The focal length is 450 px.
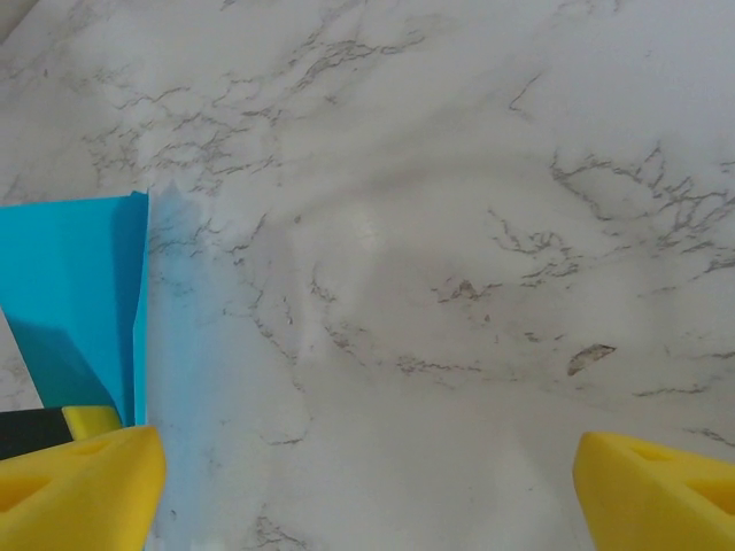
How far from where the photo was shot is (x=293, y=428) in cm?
18.5

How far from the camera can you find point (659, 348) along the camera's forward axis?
0.122 metres

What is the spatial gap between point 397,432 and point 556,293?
72mm

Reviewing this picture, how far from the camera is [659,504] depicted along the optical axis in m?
0.068

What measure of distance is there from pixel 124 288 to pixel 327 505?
0.512ft

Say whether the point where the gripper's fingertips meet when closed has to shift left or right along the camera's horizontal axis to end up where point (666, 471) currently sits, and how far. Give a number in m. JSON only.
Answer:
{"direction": "right", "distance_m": 0.047}

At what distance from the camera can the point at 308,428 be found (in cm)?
18.1

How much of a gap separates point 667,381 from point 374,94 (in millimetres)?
146

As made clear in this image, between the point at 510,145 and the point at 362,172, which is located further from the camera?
the point at 362,172

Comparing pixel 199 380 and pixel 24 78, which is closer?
pixel 199 380

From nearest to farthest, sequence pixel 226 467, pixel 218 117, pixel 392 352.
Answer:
pixel 392 352, pixel 226 467, pixel 218 117

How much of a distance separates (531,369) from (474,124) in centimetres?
8.7

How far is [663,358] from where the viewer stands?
0.121 m

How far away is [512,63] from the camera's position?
0.156 meters

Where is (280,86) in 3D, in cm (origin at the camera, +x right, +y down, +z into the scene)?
(-4.2, -9.4, 21.9)

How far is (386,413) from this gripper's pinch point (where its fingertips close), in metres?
0.072

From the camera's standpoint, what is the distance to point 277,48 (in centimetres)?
22.4

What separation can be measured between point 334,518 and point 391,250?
103 millimetres

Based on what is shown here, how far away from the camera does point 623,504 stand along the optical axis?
7.7 centimetres

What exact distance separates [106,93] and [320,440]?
0.290 m

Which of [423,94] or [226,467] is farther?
[226,467]

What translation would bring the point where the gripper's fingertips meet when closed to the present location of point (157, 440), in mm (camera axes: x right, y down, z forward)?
(-44, -2, 1)

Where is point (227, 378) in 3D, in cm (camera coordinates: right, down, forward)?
(-6.5, 4.6, 21.0)

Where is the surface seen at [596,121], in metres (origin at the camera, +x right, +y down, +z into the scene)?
(0.071, -0.049, 0.139)

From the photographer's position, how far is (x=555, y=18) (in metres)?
0.150

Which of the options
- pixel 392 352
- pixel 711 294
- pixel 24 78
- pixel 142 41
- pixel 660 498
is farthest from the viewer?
pixel 24 78

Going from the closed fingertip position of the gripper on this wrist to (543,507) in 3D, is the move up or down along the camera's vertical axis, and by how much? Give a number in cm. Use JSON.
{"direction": "down", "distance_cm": 3.1}
